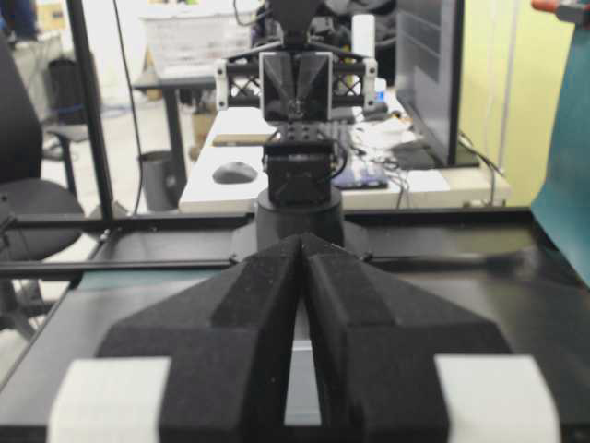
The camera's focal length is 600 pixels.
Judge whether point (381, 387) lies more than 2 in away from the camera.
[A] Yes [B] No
[A]
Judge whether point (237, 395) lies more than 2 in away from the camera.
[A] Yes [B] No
[A]
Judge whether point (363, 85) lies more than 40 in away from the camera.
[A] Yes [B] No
[B]
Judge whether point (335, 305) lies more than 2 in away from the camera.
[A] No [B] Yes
[B]
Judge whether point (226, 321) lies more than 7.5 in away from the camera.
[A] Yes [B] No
[B]
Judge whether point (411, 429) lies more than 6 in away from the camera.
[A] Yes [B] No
[B]
